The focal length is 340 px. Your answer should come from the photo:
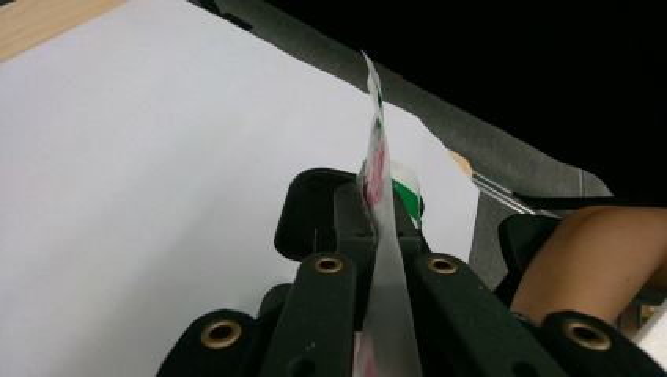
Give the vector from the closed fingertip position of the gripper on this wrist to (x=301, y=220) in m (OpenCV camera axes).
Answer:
(-0.027, 0.010, 0.070)

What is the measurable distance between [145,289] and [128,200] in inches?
3.28

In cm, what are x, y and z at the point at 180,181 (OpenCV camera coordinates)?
(-14.4, -0.7, 31.9)

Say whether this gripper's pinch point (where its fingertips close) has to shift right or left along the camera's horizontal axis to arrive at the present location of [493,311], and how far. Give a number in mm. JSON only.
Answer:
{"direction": "right", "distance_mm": 18}

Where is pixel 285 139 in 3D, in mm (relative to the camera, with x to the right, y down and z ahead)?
(-53, -55, 380)

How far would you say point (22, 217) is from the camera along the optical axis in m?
0.265

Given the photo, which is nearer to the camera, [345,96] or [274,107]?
[274,107]

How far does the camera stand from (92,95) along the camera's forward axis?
1.122 feet

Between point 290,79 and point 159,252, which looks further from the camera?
point 290,79

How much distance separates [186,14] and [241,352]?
0.503m

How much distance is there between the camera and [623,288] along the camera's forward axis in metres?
0.297

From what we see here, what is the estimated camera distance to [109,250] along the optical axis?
26.9 cm

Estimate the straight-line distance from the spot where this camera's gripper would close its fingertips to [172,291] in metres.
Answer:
0.217

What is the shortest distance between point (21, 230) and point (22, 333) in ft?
0.262

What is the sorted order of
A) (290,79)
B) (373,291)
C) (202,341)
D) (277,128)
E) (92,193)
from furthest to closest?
(290,79) > (277,128) > (92,193) > (373,291) > (202,341)

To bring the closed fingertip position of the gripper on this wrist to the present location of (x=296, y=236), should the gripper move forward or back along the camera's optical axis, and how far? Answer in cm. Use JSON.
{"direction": "forward", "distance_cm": 7.9}

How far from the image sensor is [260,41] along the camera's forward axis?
0.458m

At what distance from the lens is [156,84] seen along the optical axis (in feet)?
1.221

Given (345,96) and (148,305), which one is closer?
(148,305)

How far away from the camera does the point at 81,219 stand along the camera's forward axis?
276mm

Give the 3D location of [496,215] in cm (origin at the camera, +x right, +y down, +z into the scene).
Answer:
(62.6, 10.5, 130.9)

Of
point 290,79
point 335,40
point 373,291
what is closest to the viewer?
point 373,291

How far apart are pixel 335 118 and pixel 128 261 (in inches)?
10.43

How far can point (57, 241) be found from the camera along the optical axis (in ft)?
0.862

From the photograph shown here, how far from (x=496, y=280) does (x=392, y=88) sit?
91.4cm

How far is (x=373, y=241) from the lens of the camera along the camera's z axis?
85 mm

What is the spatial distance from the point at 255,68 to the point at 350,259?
0.404m
